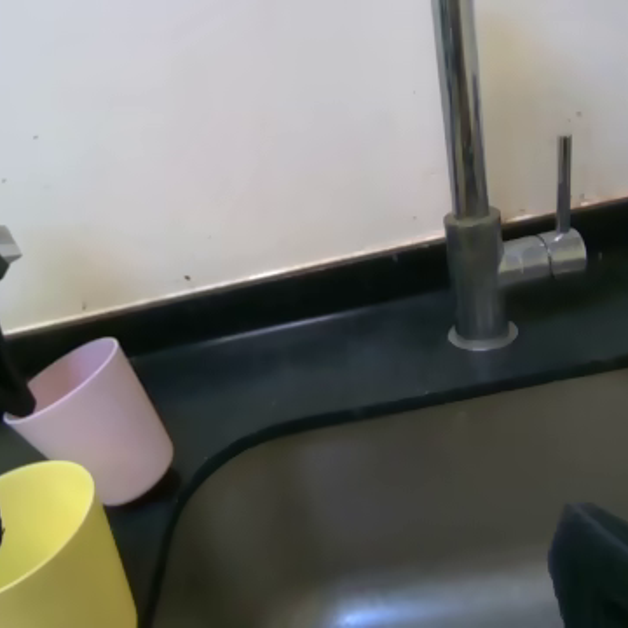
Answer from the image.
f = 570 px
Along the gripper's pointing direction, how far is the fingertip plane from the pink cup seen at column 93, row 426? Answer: 187 mm.
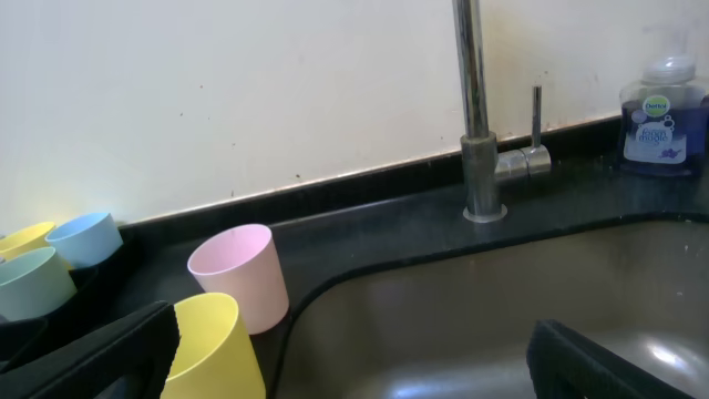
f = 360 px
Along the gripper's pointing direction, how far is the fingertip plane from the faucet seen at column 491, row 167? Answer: 308 mm.
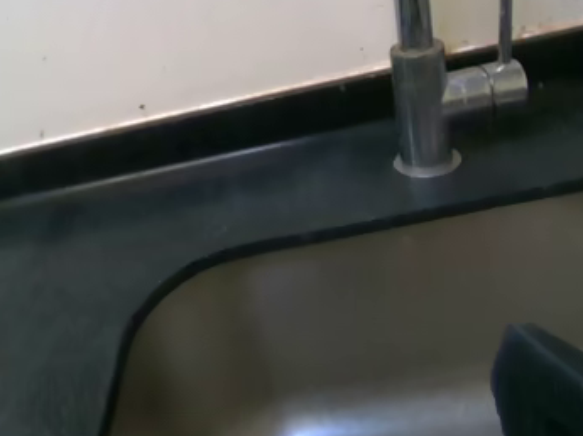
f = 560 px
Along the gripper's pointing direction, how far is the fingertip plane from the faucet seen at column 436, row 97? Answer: 308 mm.
